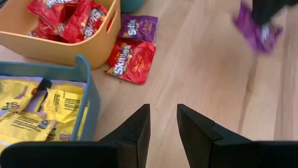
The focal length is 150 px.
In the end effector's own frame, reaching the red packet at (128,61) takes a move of 4.6 cm to the left, 0.9 cm up and 15.2 cm forward.
